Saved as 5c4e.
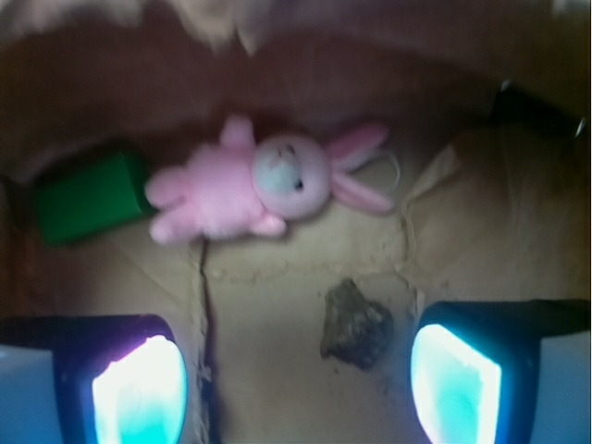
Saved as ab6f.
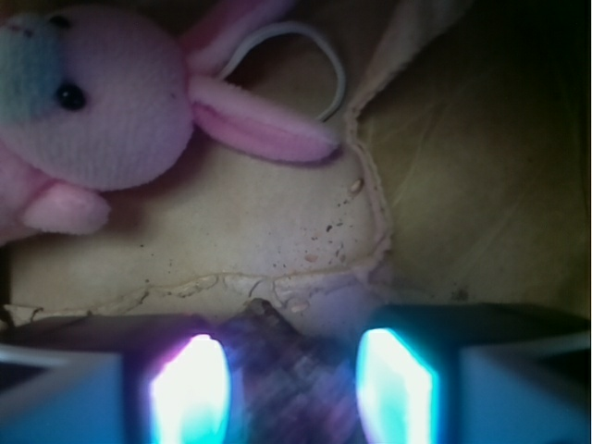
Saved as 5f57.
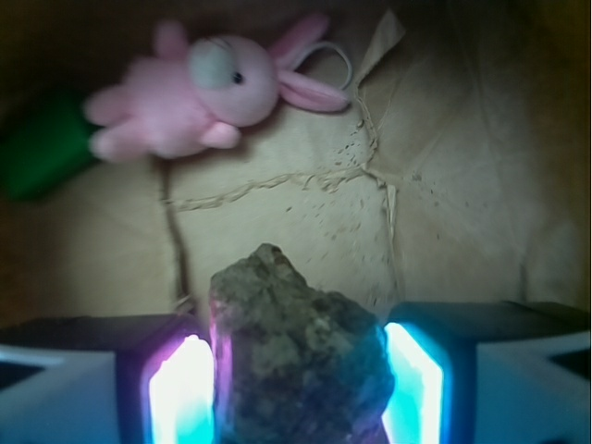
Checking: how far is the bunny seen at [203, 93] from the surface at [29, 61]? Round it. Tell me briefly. 9 centimeters
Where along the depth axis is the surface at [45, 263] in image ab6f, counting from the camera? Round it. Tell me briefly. 8 centimeters, roughly.
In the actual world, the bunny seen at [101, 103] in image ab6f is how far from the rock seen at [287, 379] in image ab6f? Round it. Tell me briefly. Roughly 7 centimeters in a straight line.
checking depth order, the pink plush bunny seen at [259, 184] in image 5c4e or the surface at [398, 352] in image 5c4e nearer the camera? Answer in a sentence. The pink plush bunny seen at [259, 184] in image 5c4e is closer.
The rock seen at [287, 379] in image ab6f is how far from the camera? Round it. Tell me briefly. 7 centimeters from the camera.
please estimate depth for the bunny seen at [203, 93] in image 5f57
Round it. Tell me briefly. 12 centimeters, roughly.
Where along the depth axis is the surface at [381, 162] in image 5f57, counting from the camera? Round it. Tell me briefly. Close to 14 centimeters.
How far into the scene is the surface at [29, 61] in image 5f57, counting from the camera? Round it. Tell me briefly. About 13 centimeters from the camera.
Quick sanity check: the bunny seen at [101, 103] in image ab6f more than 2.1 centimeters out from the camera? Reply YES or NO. YES
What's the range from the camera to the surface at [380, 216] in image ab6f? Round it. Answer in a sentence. It's about 7 centimeters away.
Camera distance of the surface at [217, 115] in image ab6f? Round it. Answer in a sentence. The camera is 7 centimeters from the surface at [217, 115] in image ab6f.
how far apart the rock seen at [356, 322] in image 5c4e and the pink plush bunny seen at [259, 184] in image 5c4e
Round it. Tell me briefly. Best guess: 7 centimeters.
